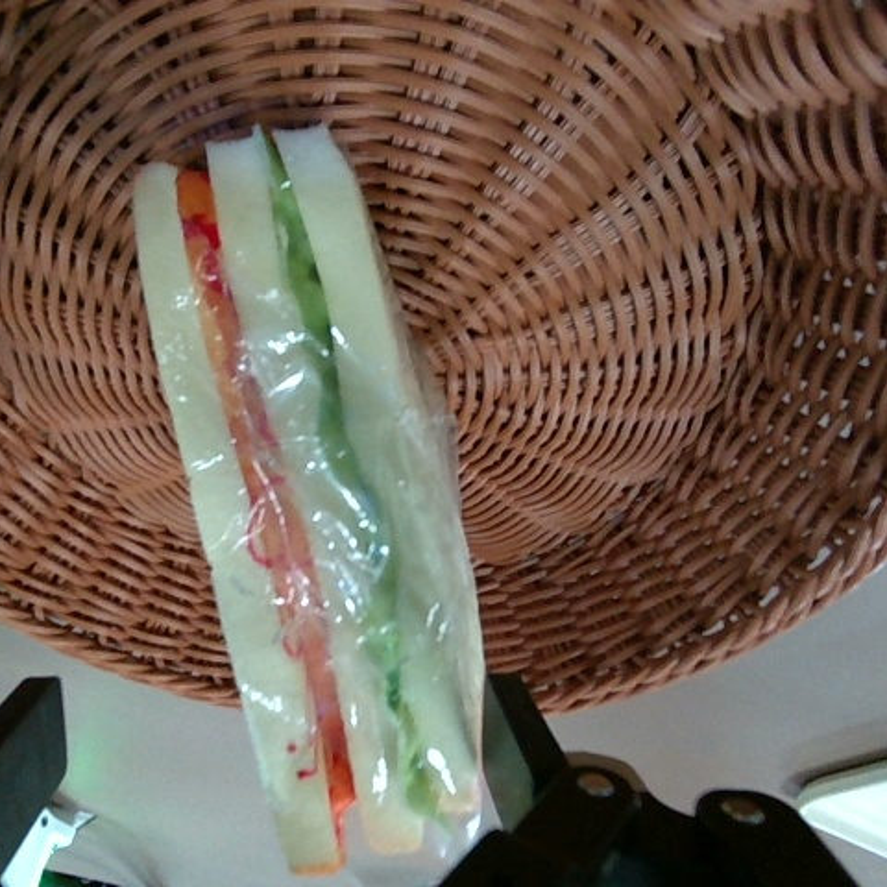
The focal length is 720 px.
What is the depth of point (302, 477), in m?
0.137
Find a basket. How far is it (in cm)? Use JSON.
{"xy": [660, 213], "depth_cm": 17.3}
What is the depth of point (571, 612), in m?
0.253
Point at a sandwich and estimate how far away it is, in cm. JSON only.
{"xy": [315, 451], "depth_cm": 13.7}
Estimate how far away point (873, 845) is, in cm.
46.7
